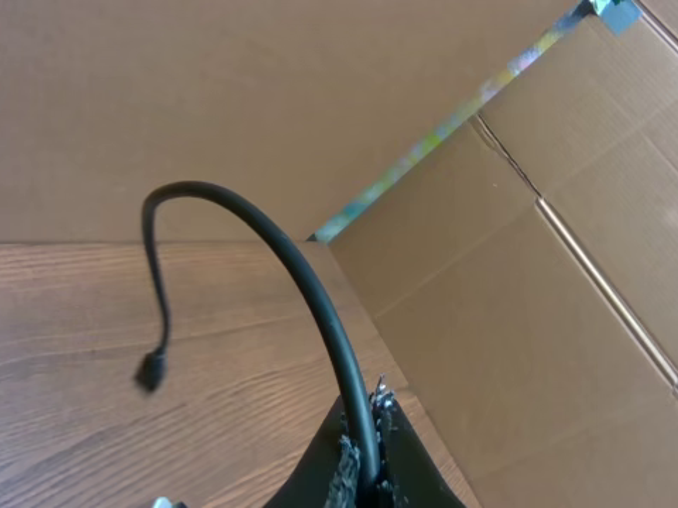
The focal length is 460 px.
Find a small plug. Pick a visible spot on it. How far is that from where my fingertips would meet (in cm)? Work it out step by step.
Where the fingertips would meet: at (368, 417), depth: about 9.5 cm
Small plug: at (150, 374), depth: about 58.2 cm
Forward = object depth - fingertip depth = 58.2 - 9.5 = 48.7 cm
Right of the fingertips: about -28.2 cm
Down from the fingertips: about 11.9 cm
Distance = sqrt(forward^2 + right^2 + down^2) = sqrt(48.7^2 + (-28.2)^2 + 11.9^2) = 57.5 cm
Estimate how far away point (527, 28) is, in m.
0.766
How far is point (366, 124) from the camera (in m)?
0.761
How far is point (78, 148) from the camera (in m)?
0.498
